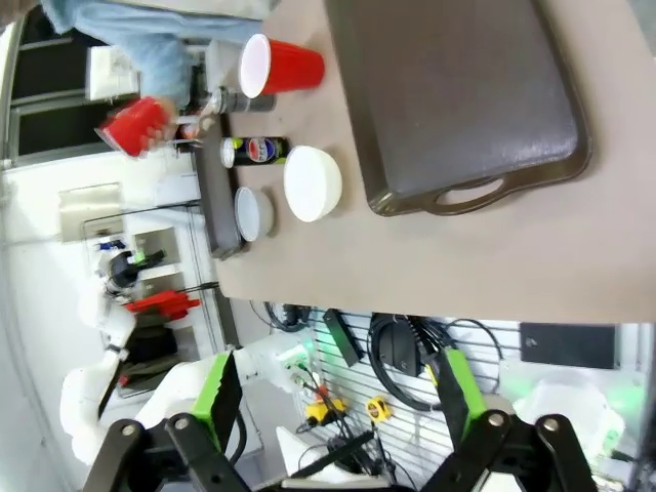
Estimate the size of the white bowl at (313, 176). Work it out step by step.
Actual size: about 10.6 cm
Opposite edges: (313, 148), (313, 220)
Size in the image = 220 - 148 = 72 px
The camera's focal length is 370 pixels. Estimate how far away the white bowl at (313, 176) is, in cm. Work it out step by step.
Depth = focal length * actual size / size in the image = 370 * 10.6 / 72 = 54.5 cm
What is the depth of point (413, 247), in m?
0.453
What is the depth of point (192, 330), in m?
3.882
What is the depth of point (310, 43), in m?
0.545
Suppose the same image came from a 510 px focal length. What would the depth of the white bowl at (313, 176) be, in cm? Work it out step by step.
Depth = focal length * actual size / size in the image = 510 * 10.6 / 72 = 75.1 cm
